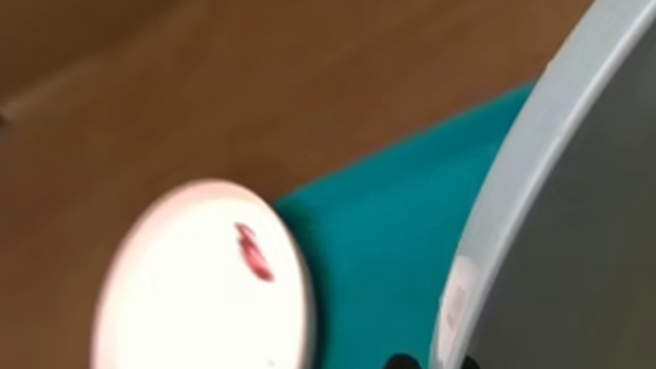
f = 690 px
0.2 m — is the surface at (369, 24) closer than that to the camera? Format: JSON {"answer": false}
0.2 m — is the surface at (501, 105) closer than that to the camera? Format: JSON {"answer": false}
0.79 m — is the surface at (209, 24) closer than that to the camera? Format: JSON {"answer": true}
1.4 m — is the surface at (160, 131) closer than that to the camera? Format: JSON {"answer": true}
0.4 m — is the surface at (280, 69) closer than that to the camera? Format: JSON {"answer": false}
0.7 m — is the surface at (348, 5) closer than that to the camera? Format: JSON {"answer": true}
